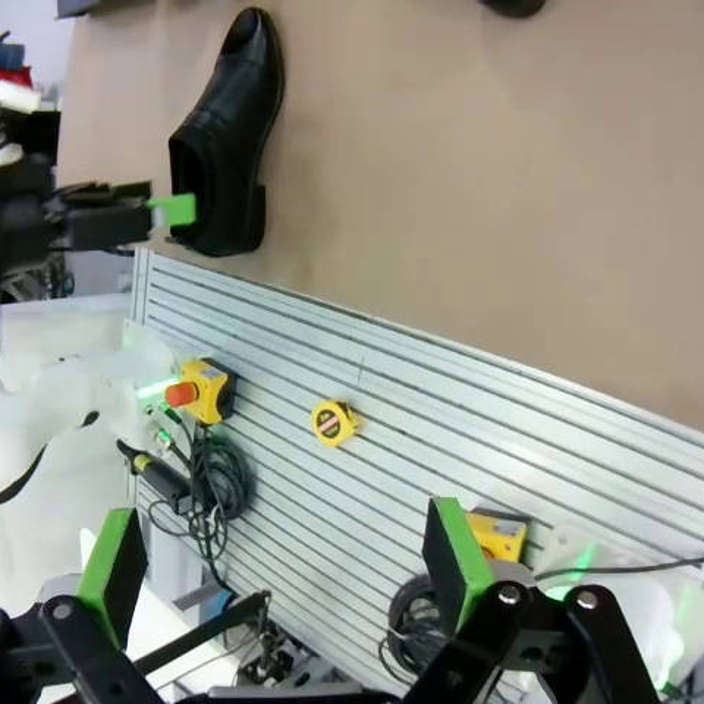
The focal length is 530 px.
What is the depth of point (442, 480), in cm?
61.2
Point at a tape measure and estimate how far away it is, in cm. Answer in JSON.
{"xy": [332, 418], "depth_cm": 69.8}
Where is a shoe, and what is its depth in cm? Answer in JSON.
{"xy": [214, 150], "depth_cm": 47.1}
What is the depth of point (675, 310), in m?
0.300
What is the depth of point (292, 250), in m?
0.533
